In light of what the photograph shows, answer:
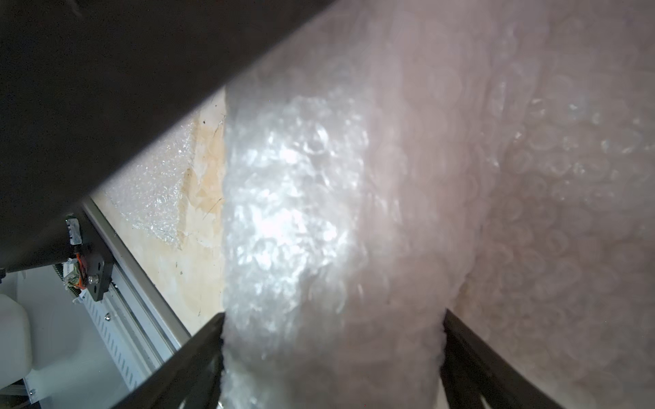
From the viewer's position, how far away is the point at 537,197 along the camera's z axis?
0.315 ft

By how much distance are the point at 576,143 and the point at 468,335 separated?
3.22 inches

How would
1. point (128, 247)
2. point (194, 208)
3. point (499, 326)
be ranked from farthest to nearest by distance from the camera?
1. point (128, 247)
2. point (194, 208)
3. point (499, 326)

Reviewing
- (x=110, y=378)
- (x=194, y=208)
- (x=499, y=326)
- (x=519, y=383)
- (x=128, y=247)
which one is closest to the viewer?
(x=519, y=383)

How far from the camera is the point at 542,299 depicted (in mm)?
97

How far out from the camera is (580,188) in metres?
0.090

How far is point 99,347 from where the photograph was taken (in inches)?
12.38

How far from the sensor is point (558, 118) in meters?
0.092

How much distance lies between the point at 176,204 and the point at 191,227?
31mm

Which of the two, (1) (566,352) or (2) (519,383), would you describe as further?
(1) (566,352)

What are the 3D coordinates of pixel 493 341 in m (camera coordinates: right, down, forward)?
(0.076, 0.060, 0.105)

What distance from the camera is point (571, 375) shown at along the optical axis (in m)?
0.093

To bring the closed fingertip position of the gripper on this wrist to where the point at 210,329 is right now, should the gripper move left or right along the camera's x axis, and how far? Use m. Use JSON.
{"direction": "left", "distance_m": 0.043}

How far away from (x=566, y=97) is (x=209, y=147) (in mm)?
225

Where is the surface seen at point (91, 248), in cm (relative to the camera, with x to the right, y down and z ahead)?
(-31.0, 5.8, 29.8)

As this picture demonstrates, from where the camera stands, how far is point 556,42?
0.091m

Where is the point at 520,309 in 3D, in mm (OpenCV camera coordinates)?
(83, 44, 100)

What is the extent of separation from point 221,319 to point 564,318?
0.455 ft

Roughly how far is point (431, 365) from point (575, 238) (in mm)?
75

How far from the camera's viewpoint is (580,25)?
0.088 metres

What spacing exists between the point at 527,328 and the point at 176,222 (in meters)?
0.268

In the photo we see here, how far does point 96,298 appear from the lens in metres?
0.297

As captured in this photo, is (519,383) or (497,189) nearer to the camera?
(519,383)

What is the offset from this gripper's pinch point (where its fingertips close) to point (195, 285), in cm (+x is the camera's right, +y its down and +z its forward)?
(-12.5, 2.2, 11.6)

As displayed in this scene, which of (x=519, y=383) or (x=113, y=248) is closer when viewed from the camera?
(x=519, y=383)

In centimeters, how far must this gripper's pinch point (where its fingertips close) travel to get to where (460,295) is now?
6.5

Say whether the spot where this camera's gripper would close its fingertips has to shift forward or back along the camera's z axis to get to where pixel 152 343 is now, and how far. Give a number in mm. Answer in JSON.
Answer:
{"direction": "forward", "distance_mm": 152}
